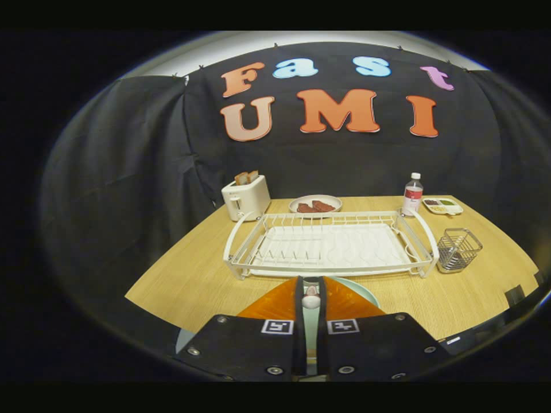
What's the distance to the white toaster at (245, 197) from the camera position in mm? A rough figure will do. Approximately 620mm.
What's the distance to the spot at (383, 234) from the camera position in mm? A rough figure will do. Approximately 472mm.
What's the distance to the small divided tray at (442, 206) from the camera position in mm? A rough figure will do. Approximately 517mm.
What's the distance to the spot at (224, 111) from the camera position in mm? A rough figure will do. Approximately 819mm.
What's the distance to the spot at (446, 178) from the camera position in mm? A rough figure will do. Approximately 611mm.
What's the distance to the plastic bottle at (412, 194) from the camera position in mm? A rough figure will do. Approximately 475mm.
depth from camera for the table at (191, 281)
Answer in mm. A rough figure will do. Approximately 380mm.
